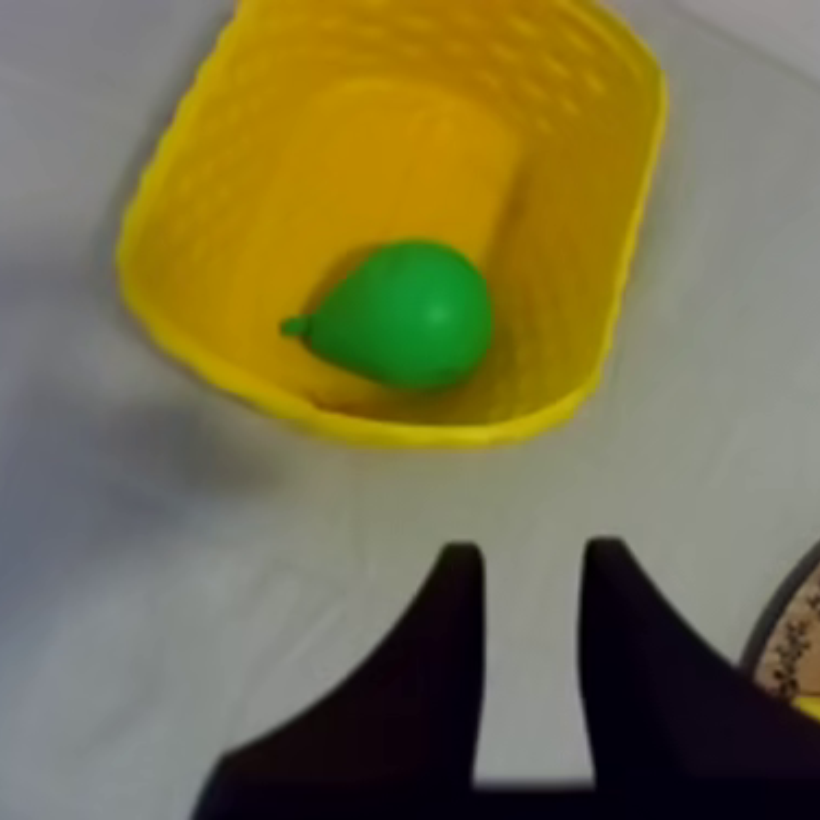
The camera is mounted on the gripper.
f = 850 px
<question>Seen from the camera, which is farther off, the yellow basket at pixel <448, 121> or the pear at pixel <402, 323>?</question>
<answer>The yellow basket</answer>
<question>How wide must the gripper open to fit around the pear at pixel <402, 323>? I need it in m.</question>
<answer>0.071 m</answer>
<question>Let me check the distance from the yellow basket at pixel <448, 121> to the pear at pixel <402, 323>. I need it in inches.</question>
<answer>5.7 in</answer>
